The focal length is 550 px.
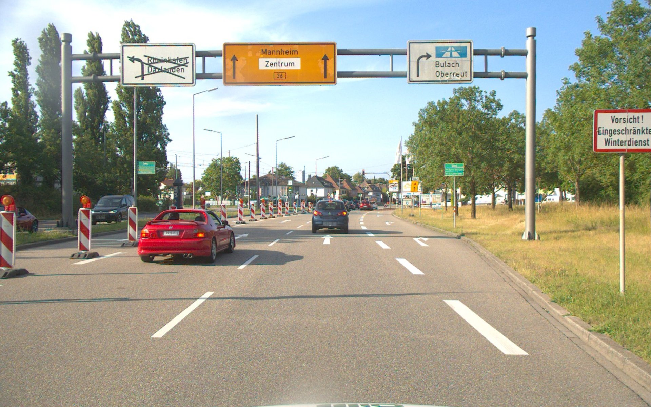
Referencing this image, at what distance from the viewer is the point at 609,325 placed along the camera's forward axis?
631 centimetres

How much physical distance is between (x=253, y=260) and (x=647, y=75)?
1617 centimetres

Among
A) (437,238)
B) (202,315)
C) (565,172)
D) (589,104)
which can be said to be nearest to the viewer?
(202,315)

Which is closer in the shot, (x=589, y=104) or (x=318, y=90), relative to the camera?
(x=318, y=90)

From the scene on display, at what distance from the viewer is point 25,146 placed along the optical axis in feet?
167

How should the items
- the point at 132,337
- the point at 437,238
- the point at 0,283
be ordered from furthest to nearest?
the point at 437,238
the point at 0,283
the point at 132,337

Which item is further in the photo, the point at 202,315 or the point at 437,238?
the point at 437,238

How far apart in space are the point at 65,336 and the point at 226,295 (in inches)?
116

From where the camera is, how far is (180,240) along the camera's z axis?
11.8m

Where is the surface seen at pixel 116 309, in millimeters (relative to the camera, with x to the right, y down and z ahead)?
(-2913, 1422, 7454)

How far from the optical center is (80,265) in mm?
12391

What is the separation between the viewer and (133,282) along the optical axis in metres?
9.84

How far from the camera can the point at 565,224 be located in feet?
85.2

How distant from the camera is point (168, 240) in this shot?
38.5ft

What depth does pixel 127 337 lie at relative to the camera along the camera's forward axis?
599cm

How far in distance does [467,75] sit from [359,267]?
34.7ft

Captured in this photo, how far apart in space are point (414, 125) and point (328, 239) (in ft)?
106

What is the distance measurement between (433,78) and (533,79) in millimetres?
3492

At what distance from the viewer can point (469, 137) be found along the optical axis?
3852 centimetres

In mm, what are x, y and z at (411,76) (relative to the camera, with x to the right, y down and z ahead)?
(2970, -4318, 20117)

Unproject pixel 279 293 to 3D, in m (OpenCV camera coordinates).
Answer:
(-0.83, 1.45, 8.93)

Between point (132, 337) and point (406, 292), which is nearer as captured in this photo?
point (132, 337)

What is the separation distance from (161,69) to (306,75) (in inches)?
210
